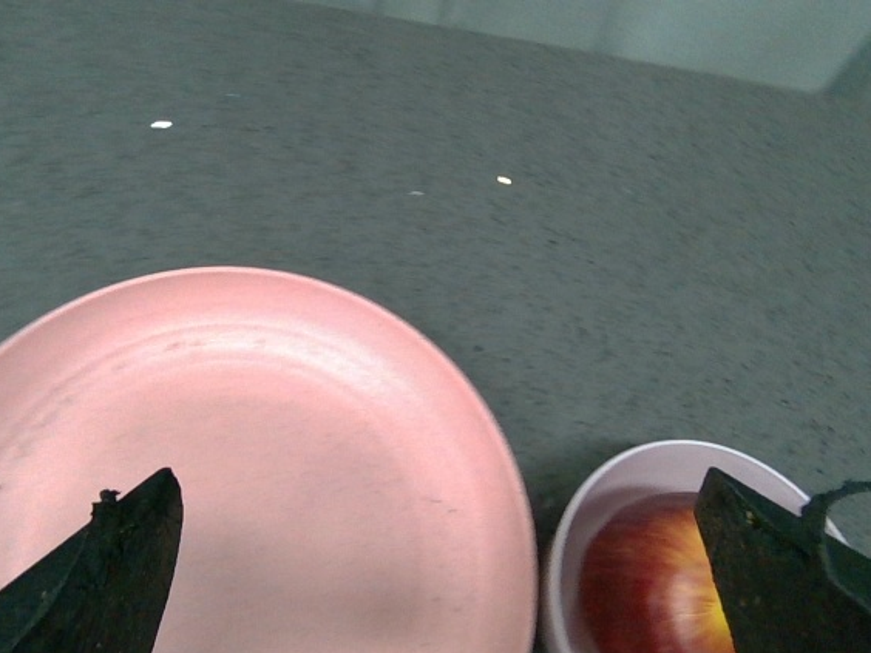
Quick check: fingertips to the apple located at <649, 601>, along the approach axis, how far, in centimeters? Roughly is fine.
Looks like 5 centimeters.
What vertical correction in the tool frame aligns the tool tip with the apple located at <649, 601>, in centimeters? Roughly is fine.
Go 9 centimeters down.
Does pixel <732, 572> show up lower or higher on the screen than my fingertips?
In the image, pixel <732, 572> appears lower than the fingertips.
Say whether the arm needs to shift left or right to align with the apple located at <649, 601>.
For the apple located at <649, 601>, it's right.
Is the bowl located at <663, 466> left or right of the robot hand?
Right for the bowl located at <663, 466>.
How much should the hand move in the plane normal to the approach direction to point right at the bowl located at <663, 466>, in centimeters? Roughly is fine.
It's 10 centimeters right and 9 centimeters down.
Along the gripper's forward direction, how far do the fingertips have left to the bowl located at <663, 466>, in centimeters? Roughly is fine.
Roughly 12 centimeters.
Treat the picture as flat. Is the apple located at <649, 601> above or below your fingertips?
The apple located at <649, 601> appears below the fingertips in the picture.
